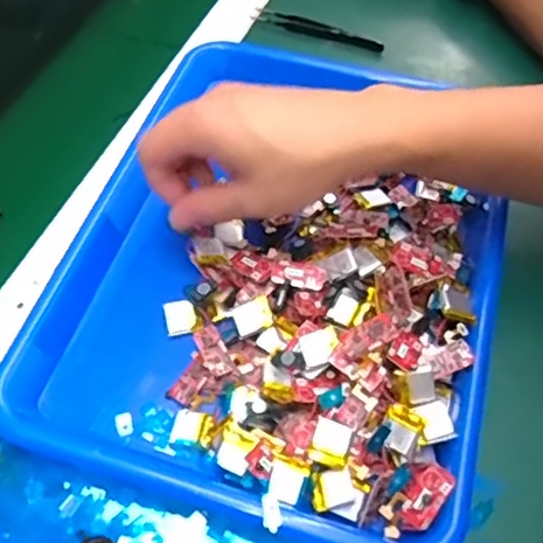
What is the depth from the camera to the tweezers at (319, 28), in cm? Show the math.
Edge pixels: (257, 14), (383, 46)
Physical size across the view ≈ 11.4 cm
Apparent size = √((383 − 257)² + (46 − 14)²) = 130 px
Focal length ≈ 660 px
Depth = focal length × physical size / apparent size = 660 × 11.4 / 130 = 57.9 cm
